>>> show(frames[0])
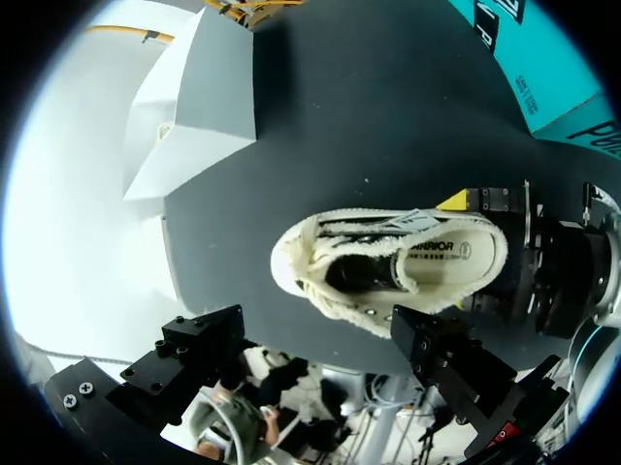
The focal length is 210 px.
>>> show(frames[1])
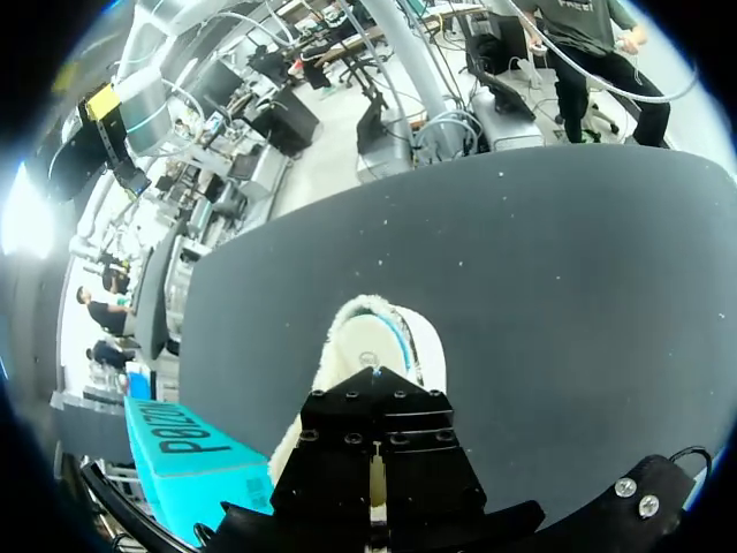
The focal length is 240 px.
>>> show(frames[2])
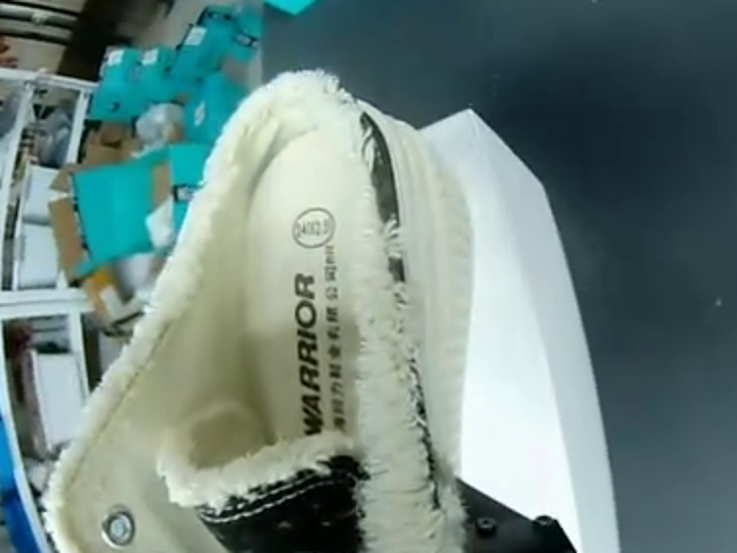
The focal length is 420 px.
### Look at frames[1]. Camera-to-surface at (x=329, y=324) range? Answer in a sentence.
It's about 0.234 m away.

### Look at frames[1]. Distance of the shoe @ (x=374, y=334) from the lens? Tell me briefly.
0.145 m, roughly.

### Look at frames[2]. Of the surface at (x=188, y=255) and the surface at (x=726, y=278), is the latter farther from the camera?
Yes.

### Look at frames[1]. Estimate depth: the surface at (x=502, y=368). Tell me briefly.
0.152 m.

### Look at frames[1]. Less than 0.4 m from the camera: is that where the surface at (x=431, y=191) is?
Yes.

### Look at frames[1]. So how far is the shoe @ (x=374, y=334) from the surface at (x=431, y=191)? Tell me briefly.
Roughly 0.156 m in a straight line.

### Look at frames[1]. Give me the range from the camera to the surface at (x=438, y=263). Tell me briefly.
About 0.200 m.

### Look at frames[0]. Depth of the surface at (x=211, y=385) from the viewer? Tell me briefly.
About 0.060 m.

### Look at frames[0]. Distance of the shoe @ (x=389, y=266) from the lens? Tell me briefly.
Roughly 0.149 m from the viewpoint.

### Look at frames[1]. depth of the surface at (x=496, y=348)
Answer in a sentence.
It's roughly 0.158 m from the lens.

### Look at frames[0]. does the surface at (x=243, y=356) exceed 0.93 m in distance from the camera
Yes.

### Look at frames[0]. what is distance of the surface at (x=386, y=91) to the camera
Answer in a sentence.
I'd say 0.189 m.

